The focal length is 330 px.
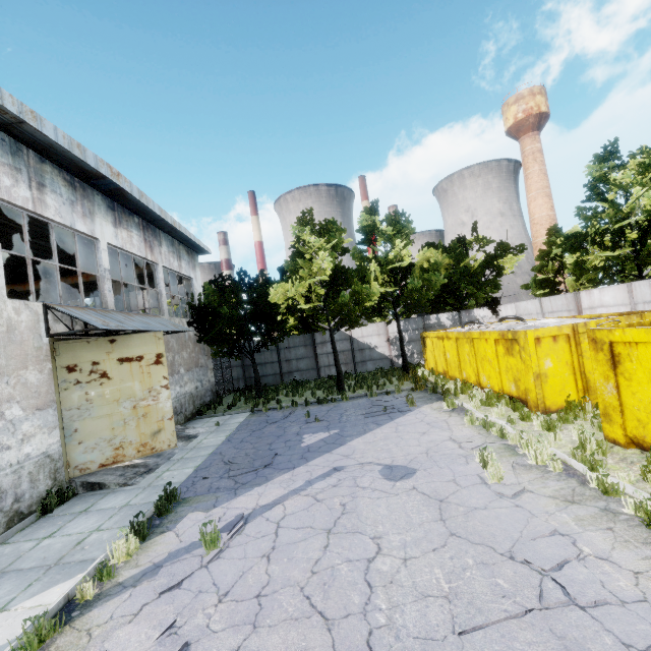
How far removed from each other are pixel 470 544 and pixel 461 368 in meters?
11.8

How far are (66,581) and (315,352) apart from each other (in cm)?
2055

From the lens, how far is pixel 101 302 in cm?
1177

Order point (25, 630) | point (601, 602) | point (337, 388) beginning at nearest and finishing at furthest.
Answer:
point (601, 602) → point (25, 630) → point (337, 388)

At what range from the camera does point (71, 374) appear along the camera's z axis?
9.36m

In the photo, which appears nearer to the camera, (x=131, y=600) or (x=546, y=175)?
(x=131, y=600)

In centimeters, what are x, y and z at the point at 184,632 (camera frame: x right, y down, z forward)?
(-174, 379, 402)

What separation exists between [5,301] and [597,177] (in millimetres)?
24881

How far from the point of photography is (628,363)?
22.2ft

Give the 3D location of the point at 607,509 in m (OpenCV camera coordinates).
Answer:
(4.49, 2.92, 5.18)

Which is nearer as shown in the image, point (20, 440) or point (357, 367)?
point (20, 440)

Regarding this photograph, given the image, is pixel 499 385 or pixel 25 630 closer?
pixel 25 630

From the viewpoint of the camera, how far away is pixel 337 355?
18453mm

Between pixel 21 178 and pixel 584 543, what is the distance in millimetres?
14626

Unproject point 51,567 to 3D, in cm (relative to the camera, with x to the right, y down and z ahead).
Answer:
(-487, 429, 578)

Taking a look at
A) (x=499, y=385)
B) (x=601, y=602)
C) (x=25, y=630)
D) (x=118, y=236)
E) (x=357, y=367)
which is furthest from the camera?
(x=357, y=367)

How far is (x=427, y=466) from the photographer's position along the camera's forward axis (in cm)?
761

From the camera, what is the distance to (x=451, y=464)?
7543mm

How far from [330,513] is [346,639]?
2607 millimetres

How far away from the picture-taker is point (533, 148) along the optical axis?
2395 inches

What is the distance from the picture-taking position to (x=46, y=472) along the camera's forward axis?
8453mm

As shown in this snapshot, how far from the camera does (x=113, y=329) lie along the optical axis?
30.8 ft

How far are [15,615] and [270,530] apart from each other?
3.71 meters
